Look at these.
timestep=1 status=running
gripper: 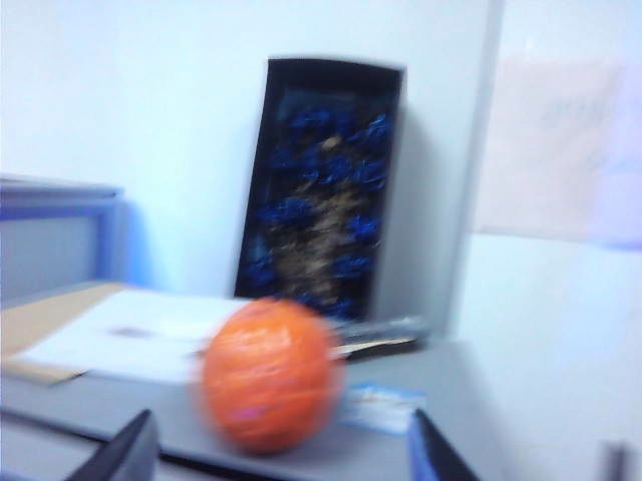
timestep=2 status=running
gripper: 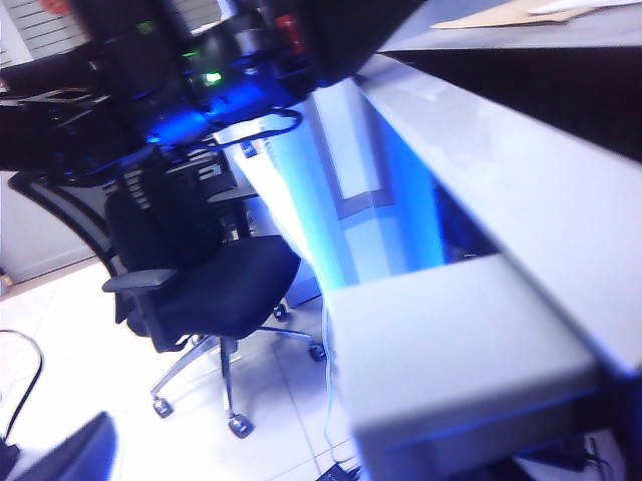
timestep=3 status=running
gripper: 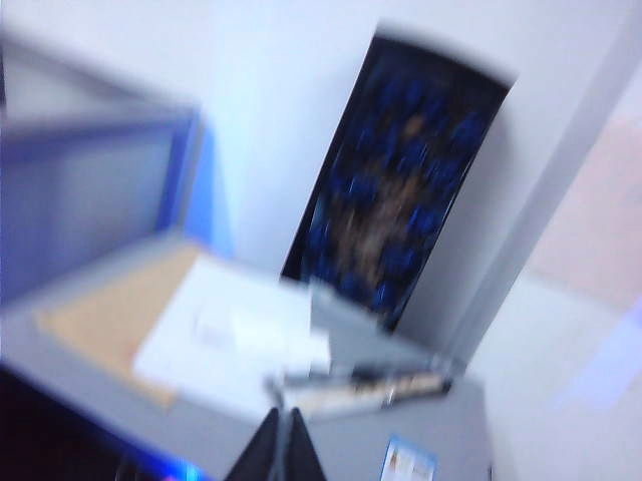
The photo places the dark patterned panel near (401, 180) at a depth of 73.2 cm.
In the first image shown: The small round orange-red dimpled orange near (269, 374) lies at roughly 21.7 cm from the camera.
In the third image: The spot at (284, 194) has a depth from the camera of 89.0 cm.
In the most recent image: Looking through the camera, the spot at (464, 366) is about 69.5 cm away.
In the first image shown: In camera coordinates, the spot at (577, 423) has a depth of 58.7 cm.
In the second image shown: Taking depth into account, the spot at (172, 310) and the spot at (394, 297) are 122.6 cm apart.
